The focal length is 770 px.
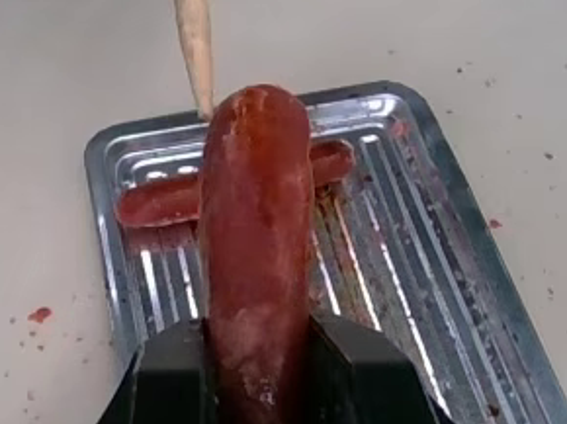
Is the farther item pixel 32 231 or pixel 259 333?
pixel 32 231

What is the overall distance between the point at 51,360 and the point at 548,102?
0.722ft

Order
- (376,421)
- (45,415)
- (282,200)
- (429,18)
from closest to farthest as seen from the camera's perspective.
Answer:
(376,421) < (282,200) < (45,415) < (429,18)

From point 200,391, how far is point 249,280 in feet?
0.058

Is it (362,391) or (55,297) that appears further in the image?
(55,297)

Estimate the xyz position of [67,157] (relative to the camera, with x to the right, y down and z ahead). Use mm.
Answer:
(-83, -21, 294)

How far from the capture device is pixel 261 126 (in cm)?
9.6

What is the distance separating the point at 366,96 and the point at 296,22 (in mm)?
54

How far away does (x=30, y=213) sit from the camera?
0.917ft

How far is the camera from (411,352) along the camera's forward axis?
256mm

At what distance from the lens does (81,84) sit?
31.4 cm

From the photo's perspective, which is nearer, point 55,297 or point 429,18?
point 55,297

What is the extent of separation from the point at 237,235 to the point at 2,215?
0.692 feet

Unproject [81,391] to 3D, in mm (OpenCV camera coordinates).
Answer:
(-66, 59, 245)

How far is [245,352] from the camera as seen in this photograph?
8.6 centimetres

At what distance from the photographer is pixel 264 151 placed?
9.5 centimetres

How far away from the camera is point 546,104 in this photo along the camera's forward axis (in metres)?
0.326

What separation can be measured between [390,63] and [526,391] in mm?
148

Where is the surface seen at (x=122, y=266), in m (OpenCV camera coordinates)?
(-0.056, 0.019, 0.264)

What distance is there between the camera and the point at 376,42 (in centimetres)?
33.9

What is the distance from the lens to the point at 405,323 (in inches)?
10.33

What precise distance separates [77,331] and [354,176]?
0.381 feet

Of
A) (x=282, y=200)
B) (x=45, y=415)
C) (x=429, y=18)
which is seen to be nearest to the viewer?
(x=282, y=200)
